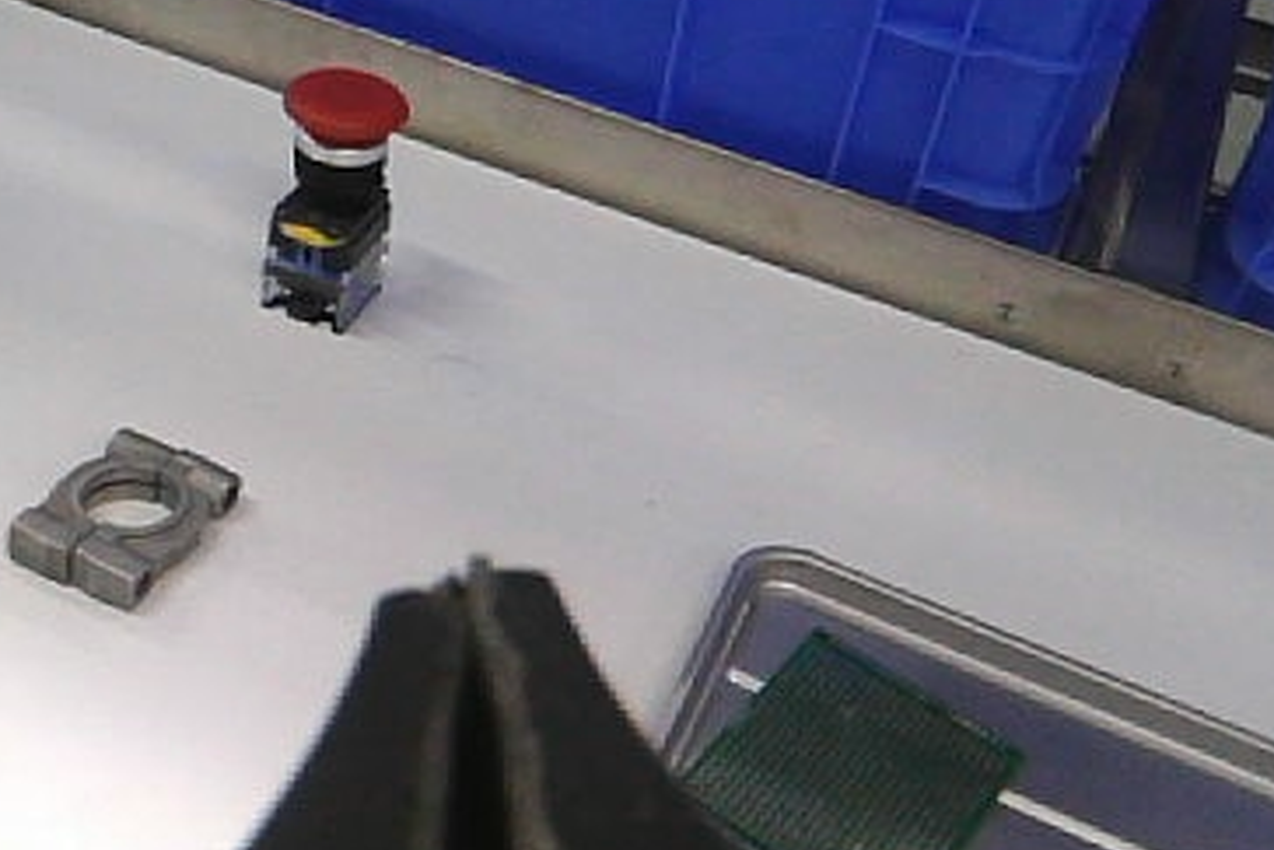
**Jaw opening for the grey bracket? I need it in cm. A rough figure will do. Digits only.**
5

